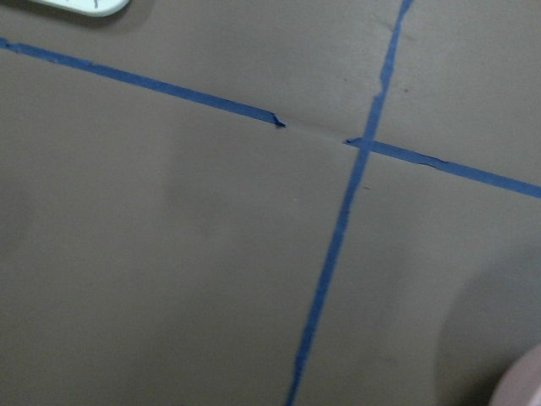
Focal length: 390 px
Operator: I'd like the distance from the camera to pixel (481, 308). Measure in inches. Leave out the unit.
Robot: 12.9
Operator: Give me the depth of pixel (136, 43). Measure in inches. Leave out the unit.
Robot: 14.1
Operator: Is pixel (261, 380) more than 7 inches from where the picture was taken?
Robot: yes
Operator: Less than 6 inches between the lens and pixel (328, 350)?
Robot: no
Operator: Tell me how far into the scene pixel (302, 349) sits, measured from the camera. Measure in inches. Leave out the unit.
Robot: 12.8
